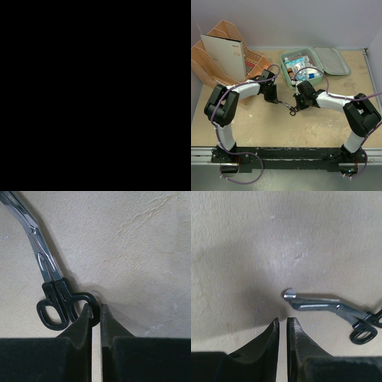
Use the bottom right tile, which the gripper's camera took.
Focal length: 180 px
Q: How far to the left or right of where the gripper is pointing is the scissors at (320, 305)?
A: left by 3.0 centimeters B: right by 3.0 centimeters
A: B
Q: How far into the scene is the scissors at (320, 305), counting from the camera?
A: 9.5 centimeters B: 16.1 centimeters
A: B
